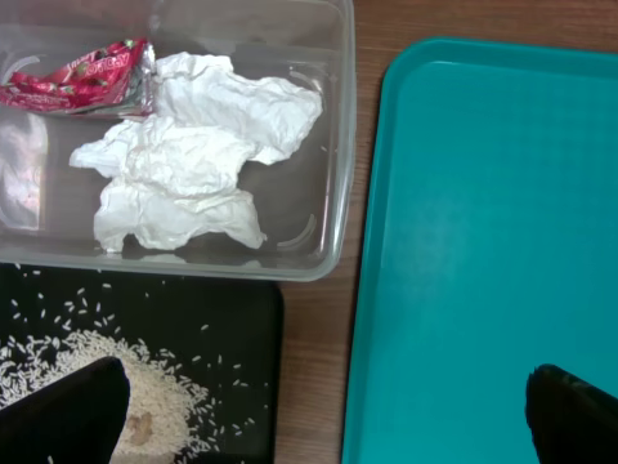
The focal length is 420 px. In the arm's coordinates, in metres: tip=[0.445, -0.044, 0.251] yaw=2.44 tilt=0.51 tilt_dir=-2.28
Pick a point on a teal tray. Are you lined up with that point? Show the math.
Teal tray: at (552, 249)
Where the gripper would land: (326, 290)
Error right in the image ≈ 0.189 m
Error up in the image ≈ 0.035 m
Image right, in the arm's axes = (cos(yaw), sin(yaw)) = (cos(2.44), sin(2.44)) = (-0.764, 0.645)
Image up, in the arm's axes = (-sin(yaw), cos(yaw)) = (-0.645, -0.764)
Move = error right × image right + error up × image up = 0.189 × (-0.764, 0.645) + 0.035 × (-0.645, -0.764) = (-0.167, 0.095) m
New position = tip + move = (0.445, -0.044) + (-0.167, 0.095) = (0.278, 0.051) m
Length of the move = √((-0.167)² + 0.095²) = 0.192 m
Lined up (within 0.02 m)? 0.192 ≥ 0.02, so no
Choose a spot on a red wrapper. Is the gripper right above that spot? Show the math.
Red wrapper: at (98, 85)
Where the gripper would land: (326, 290)
Error right in the image ≈ -0.177 m
Error up in the image ≈ 0.157 m
Image right, in the arm's axes = (cos(yaw), sin(yaw)) = (cos(2.44), sin(2.44)) = (-0.764, 0.645)
Image up, in the arm's axes = (-sin(yaw), cos(yaw)) = (-0.645, -0.764)
Move = error right × image right + error up × image up = -0.177 × (-0.764, 0.645) + 0.157 × (-0.645, -0.764) = (0.034, -0.234) m
New position = tip + move = (0.445, -0.044) + (0.034, -0.234) = (0.479, -0.278) m
Length of the move = √(0.034² + (-0.234)²) = 0.236 m
Lined up (within 0.02 m)? 0.236 ≥ 0.02, so no
